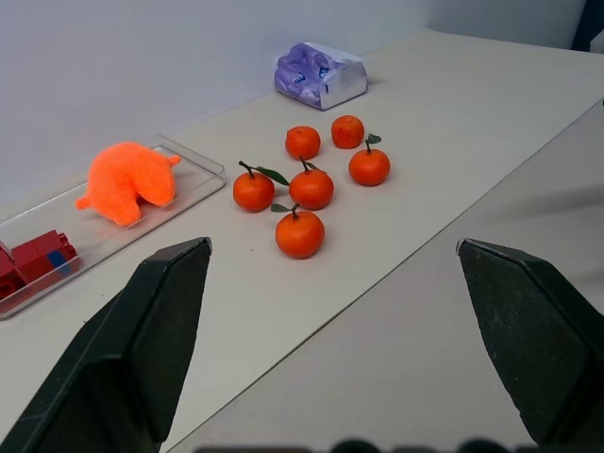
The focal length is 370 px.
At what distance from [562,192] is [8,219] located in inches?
21.91

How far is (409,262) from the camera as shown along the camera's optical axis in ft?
0.97

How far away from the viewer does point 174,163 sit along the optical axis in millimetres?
406

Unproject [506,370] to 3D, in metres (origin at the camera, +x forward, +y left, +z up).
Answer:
(0.081, -0.045, -0.031)

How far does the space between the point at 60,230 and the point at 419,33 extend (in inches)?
30.34

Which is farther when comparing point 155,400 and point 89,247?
point 89,247

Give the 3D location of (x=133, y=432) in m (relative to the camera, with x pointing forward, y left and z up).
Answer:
(0.064, 0.029, -0.035)

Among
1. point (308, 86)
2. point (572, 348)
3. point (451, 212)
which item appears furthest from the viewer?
point (308, 86)

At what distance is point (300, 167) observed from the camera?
1.375 feet

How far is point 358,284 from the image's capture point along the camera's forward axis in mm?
285

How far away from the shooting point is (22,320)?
11.32 inches

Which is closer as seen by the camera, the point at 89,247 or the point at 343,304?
the point at 343,304

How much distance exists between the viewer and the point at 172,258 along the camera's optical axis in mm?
78

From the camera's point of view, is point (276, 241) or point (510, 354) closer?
point (510, 354)

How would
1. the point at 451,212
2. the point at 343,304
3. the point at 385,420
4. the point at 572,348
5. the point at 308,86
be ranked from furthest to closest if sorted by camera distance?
the point at 308,86
the point at 451,212
the point at 343,304
the point at 385,420
the point at 572,348

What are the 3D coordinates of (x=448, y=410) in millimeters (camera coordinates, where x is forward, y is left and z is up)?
(206, -82, -102)

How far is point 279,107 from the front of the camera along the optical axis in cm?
56.5

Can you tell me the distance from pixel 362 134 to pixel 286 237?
21.2 centimetres

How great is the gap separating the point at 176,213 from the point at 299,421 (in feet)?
0.77

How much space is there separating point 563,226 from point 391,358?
199mm

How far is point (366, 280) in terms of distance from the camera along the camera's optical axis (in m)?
0.29

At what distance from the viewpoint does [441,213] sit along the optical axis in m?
0.34

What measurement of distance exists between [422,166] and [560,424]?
1.178ft
